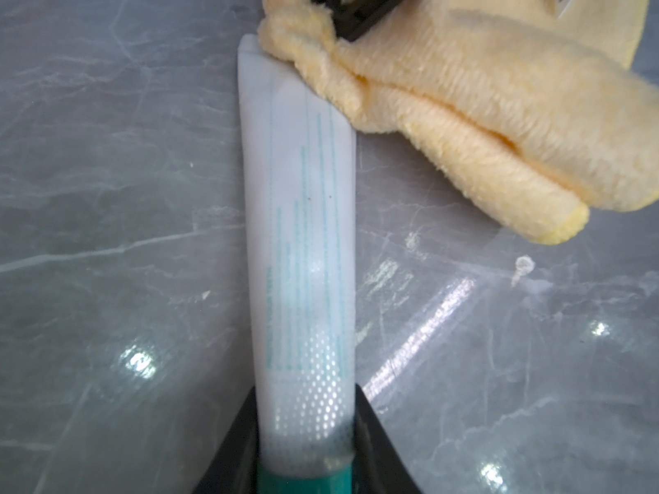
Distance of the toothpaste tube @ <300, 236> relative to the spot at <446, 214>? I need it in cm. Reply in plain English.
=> A string stretched from the spot at <446, 214> to the toothpaste tube @ <300, 236> would measure 6.6 cm.
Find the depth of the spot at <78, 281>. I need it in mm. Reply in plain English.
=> Measured from the camera, the spot at <78, 281> is 91 mm away.
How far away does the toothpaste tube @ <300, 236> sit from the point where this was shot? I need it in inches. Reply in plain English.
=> The z-distance from the camera to the toothpaste tube @ <300, 236> is 3.4 in.
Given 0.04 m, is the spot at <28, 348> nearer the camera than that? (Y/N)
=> N
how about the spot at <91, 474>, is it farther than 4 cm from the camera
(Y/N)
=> Y
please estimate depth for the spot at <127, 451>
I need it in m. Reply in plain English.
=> From the viewpoint of this photo, the spot at <127, 451> is 0.088 m away.
